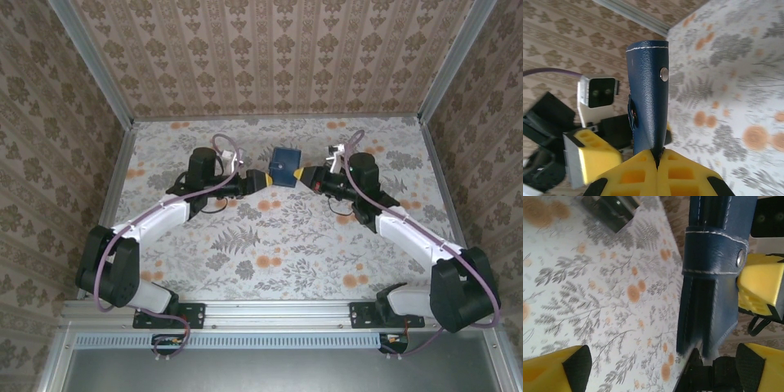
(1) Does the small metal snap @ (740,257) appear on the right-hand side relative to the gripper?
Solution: yep
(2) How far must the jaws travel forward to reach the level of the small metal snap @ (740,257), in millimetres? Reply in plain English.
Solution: 42mm along the approach axis.
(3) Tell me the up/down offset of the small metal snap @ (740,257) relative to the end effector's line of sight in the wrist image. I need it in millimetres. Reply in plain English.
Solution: Looks like 38mm up.
